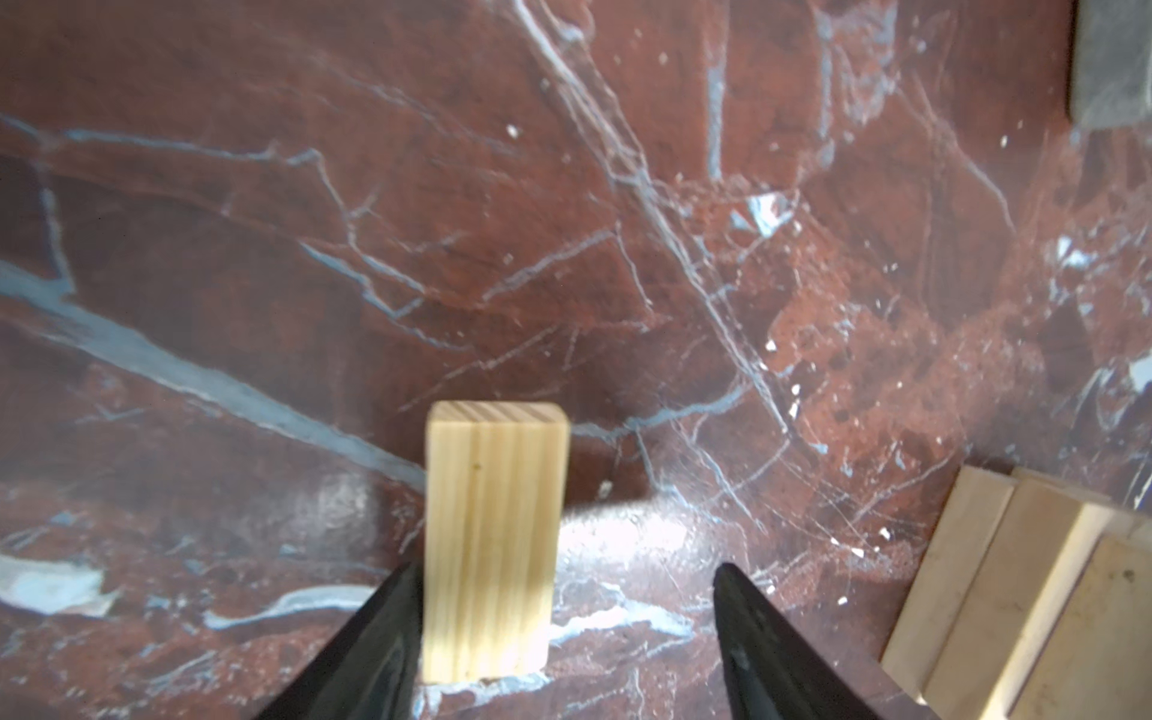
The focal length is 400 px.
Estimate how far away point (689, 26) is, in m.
0.091
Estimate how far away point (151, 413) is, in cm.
8.3
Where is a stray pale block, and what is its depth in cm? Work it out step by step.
Position in the image: (498, 446)
Edges: (425, 542), (557, 544)
Apparent span = sqrt((557 - 425)^2 + (544 - 542)^2) = 132 px
True span ≈ 2.6 cm
Depth = focal length * true span / apparent span = 400 * 2.6 / 132 = 7.9 cm
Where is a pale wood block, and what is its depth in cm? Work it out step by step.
Position in the image: (981, 491)
Edges: (899, 685), (990, 472)
Apparent span = sqrt((990 - 899)^2 + (685 - 472)^2) = 232 px
True span ≈ 7.6 cm
Depth = focal length * true span / apparent span = 400 * 7.6 / 232 = 13.1 cm
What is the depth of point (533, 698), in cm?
11.7
